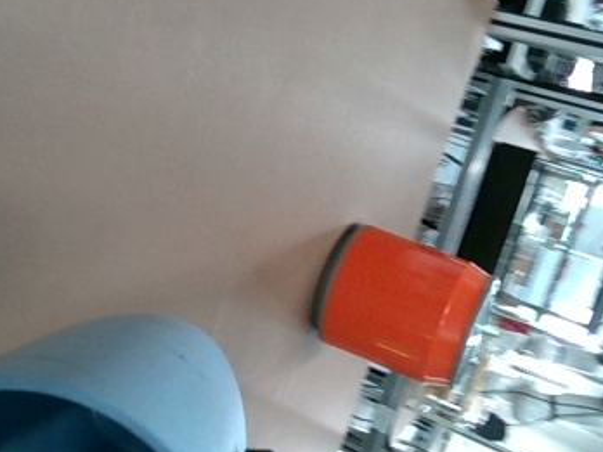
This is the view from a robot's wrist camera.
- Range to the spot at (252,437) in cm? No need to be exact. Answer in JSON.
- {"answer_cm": 86}
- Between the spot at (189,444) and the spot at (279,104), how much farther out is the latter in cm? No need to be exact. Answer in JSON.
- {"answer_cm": 49}
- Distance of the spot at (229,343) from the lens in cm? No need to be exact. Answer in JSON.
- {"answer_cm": 70}
